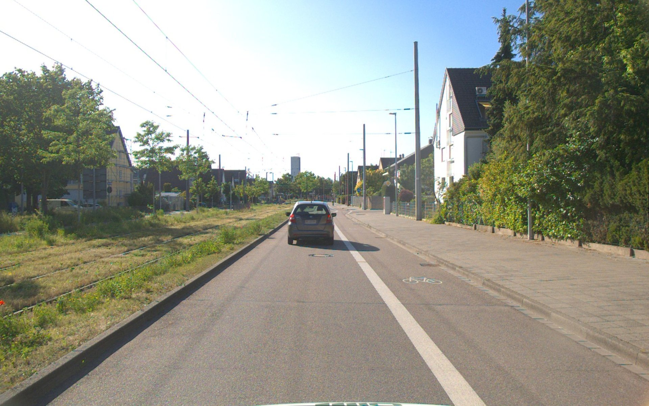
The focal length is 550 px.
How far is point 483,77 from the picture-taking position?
1992cm

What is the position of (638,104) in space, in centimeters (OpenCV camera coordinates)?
(660, -194, 1169)

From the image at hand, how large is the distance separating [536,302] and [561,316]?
0.80m

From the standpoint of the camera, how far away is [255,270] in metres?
12.0

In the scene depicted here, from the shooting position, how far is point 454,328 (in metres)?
6.71

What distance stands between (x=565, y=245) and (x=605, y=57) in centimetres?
545

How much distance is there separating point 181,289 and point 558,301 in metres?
5.75

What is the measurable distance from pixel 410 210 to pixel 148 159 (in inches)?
784

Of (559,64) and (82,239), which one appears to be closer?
(559,64)

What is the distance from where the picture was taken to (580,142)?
15.4 metres

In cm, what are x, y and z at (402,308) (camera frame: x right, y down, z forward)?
(107, 152, 804)

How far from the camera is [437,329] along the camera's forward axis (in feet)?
21.9

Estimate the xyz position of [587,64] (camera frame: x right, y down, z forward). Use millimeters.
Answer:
(7380, -3690, 15607)

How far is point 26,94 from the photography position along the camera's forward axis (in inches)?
1412

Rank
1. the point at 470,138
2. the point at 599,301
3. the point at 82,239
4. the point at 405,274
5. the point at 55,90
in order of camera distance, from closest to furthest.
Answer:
the point at 599,301 → the point at 405,274 → the point at 82,239 → the point at 55,90 → the point at 470,138

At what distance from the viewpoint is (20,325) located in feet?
19.1

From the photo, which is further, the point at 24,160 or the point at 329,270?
the point at 24,160

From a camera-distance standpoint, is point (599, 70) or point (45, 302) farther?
point (599, 70)

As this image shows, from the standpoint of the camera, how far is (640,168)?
12189mm

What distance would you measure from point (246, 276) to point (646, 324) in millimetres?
7115

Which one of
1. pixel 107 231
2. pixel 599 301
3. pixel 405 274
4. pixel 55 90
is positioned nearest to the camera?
pixel 599 301

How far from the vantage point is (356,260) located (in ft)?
47.4

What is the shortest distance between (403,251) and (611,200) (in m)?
6.19
